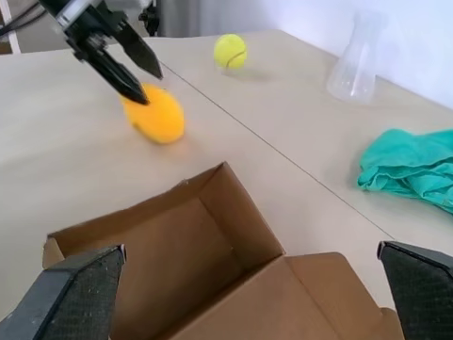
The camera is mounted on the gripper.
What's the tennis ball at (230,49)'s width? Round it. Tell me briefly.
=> About 2 inches.
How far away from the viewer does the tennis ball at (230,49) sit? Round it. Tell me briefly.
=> The tennis ball at (230,49) sits about 24 inches away.
